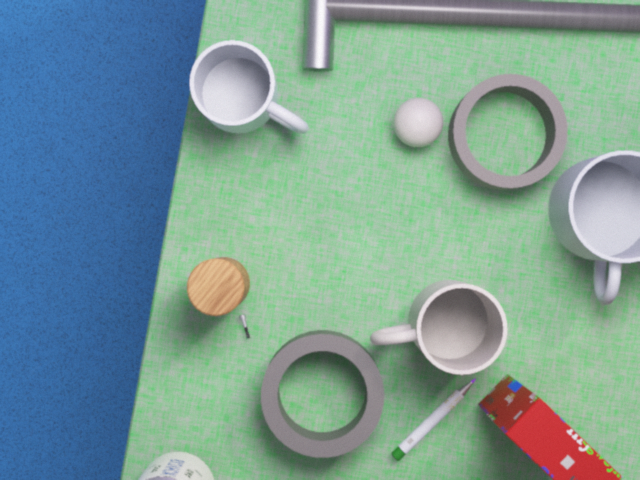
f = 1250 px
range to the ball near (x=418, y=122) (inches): 42
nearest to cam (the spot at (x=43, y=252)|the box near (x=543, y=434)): box near (x=543, y=434)
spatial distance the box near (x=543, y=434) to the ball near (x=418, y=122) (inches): 11
